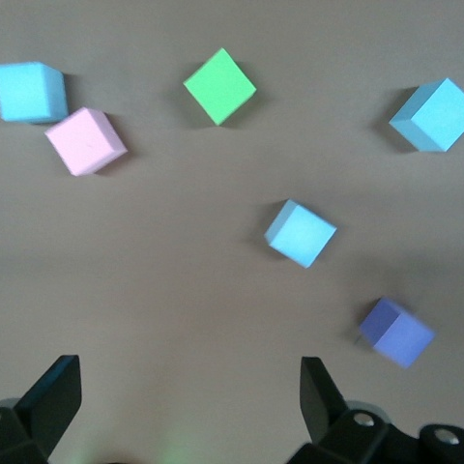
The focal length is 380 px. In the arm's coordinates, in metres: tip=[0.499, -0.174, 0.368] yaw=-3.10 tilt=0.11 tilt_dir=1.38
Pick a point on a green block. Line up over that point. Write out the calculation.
Green block: at (220, 86)
Where the gripper would land: (213, 226)
Gap right in the picture ~ 0.014 m
Gap up in the picture ~ 0.178 m
Picture right, in the arm's axes = (cos(yaw), sin(yaw)) = (cos(-3.10), sin(-3.10)) = (-0.999, -0.042)
Picture up, in the arm's axes = (-sin(yaw), cos(yaw)) = (0.042, -0.999)
Move = gap right * picture right + gap up * picture up = 0.014 * (-0.999, -0.042) + 0.178 * (0.042, -0.999) = (-0.007, -0.178) m
New position = tip + move = (0.499, -0.174) + (-0.007, -0.178) = (0.492, -0.352) m
Length of the move = sqrt((-0.007)**2 + (-0.178)**2) = 0.178 m
Already lined up (within 0.02 m)? 0.178 >= 0.02, so no
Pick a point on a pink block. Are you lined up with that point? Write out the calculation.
Pink block: at (85, 139)
Where the gripper would land: (213, 226)
Gap right in the picture ~ -0.151 m
Gap up in the picture ~ 0.122 m
Picture right, in the arm's axes = (cos(yaw), sin(yaw)) = (cos(-3.10), sin(-3.10)) = (-0.999, -0.042)
Picture up, in the arm's axes = (-sin(yaw), cos(yaw)) = (0.042, -0.999)
Move = gap right * picture right + gap up * picture up = -0.151 * (-0.999, -0.042) + 0.122 * (0.042, -0.999) = (0.156, -0.116) m
New position = tip + move = (0.499, -0.174) + (0.156, -0.116) = (0.655, -0.290) m
Length of the move = sqrt(0.156**2 + (-0.116)**2) = 0.194 m
Lined up (within 0.02 m)? 0.194 >= 0.02, so no
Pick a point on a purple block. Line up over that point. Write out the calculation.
Purple block: at (396, 333)
Where the gripper would land: (213, 226)
Gap right in the picture ~ 0.244 m
Gap up in the picture ~ -0.140 m
Picture right, in the arm's axes = (cos(yaw), sin(yaw)) = (cos(-3.10), sin(-3.10)) = (-0.999, -0.042)
Picture up, in the arm's axes = (-sin(yaw), cos(yaw)) = (0.042, -0.999)
Move = gap right * picture right + gap up * picture up = 0.244 * (-0.999, -0.042) + (-0.140) * (0.042, -0.999) = (-0.250, 0.130) m
New position = tip + move = (0.499, -0.174) + (-0.250, 0.130) = (0.249, -0.044) m
Length of the move = sqrt((-0.250)**2 + 0.130**2) = 0.282 m
Already lined up (within 0.02 m)? 0.282 >= 0.02, so no
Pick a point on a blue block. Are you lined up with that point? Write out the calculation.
Blue block: at (439, 111)
Where the gripper would land: (213, 226)
Gap right in the picture ~ 0.270 m
Gap up in the picture ~ 0.144 m
Picture right, in the arm's axes = (cos(yaw), sin(yaw)) = (cos(-3.10), sin(-3.10)) = (-0.999, -0.042)
Picture up, in the arm's axes = (-sin(yaw), cos(yaw)) = (0.042, -0.999)
Move = gap right * picture right + gap up * picture up = 0.270 * (-0.999, -0.042) + 0.144 * (0.042, -0.999) = (-0.264, -0.155) m
New position = tip + move = (0.499, -0.174) + (-0.264, -0.155) = (0.235, -0.329) m
Length of the move = sqrt((-0.264)**2 + (-0.155)**2) = 0.306 m
Lined up (within 0.02 m)? 0.306 >= 0.02, so no
